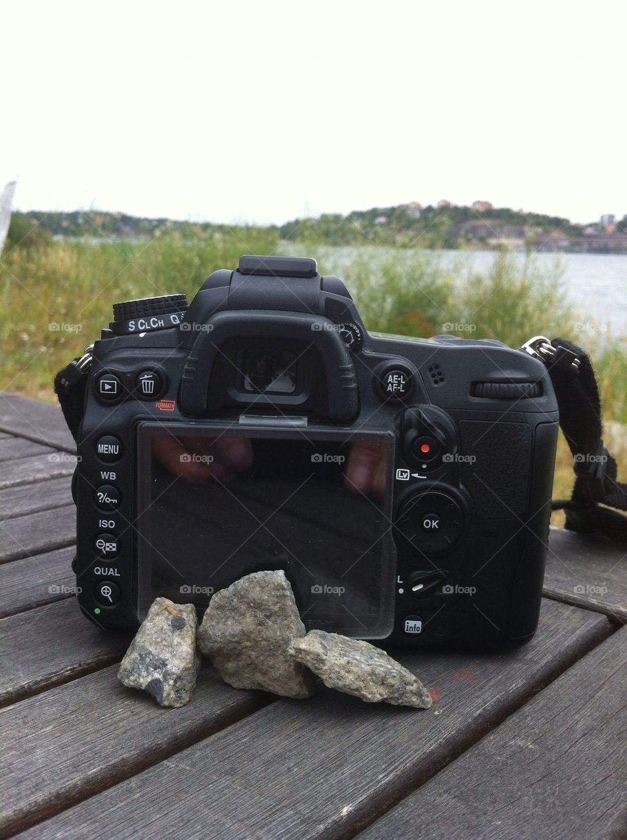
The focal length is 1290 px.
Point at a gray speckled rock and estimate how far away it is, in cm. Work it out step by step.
Position in the image: (360, 669)
Opposite edges: (293, 642), (431, 701)
Size in pixels = √((431 - 293)² + (701 - 642)²) = 150 px
Actual size ≈ 3.9 cm
Distance from the camera = focal length × actual size / size in pixels = 1290 × 3.9 / 150 = 33.5 cm
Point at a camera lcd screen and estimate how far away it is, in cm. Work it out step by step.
Position in the image: (269, 519)
Opposite edges: (138, 489), (392, 546)
Size in pixels = √((392 - 138)² + (546 - 489)²) = 260 px
Actual size ≈ 7.2 cm
Distance from the camera = focal length × actual size / size in pixels = 1290 × 7.2 / 260 = 35.7 cm
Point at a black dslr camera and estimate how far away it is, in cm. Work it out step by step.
Position in the image: (312, 464)
Opposite edges: (83, 414), (547, 512)
Size in pixels = √((547 - 83)² + (512 - 414)²) = 474 px
Actual size ≈ 13.0 cm
Distance from the camera = focal length × actual size / size in pixels = 1290 × 13.0 / 474 = 35.4 cm
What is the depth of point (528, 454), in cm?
35.6
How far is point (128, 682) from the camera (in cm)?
33.6
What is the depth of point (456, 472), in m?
0.358
